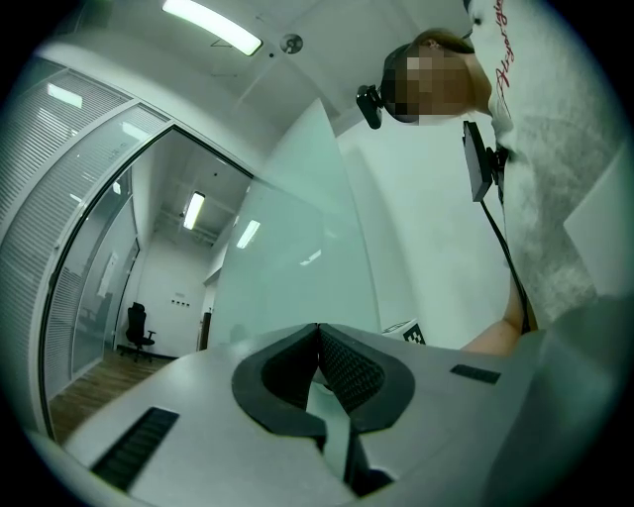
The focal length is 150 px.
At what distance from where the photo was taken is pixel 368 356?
62 mm

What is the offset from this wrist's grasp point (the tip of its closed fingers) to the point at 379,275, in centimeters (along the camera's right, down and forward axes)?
(23.3, 3.8, 42.6)

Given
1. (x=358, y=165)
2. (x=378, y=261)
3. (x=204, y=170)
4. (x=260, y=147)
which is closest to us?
(x=378, y=261)

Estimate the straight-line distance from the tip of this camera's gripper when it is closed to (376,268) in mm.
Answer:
499

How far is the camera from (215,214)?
10.297ft

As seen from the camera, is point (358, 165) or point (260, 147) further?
point (260, 147)

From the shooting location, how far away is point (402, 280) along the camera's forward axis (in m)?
0.476

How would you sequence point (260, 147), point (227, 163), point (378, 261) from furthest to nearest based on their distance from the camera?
point (260, 147) → point (227, 163) → point (378, 261)

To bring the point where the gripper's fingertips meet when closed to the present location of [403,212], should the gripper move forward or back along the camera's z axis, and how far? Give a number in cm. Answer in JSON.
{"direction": "forward", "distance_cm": 44.5}

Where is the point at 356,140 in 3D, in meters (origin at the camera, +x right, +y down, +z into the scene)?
(0.304, -0.850, 0.963)

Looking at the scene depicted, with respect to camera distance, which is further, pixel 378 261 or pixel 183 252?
pixel 183 252

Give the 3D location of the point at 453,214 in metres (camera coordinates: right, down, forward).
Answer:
(0.498, -0.136, 0.423)

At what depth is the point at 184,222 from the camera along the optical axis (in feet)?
7.777

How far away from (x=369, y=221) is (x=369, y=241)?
99mm

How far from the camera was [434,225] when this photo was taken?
461 millimetres

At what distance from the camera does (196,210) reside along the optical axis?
7.158 ft

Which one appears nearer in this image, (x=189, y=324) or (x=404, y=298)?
(x=404, y=298)

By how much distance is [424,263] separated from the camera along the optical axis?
1.464ft

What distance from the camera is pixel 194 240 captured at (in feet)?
11.466

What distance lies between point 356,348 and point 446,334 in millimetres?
487

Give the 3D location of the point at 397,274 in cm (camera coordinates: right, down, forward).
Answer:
(29.3, 8.3, 49.5)

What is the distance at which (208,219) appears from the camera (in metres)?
3.236

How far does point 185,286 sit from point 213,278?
0.999 m

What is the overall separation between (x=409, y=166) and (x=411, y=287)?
567 millimetres

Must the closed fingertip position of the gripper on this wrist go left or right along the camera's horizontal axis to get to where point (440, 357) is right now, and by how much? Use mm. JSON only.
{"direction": "right", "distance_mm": 54}

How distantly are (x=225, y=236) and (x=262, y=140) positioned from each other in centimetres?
229.4

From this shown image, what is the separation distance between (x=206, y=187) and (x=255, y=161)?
2119mm
